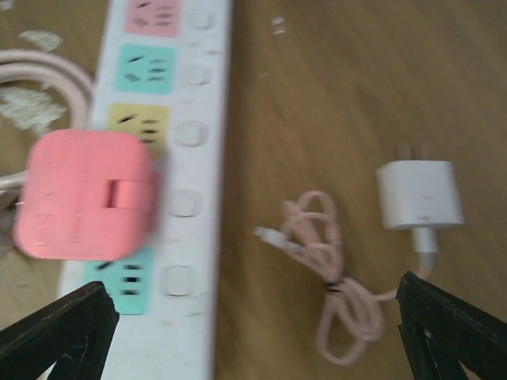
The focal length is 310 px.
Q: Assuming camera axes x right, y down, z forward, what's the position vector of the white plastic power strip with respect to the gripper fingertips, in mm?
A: [-57, -111, 97]
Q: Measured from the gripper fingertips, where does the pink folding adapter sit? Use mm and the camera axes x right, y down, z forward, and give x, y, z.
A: [-81, -28, 53]
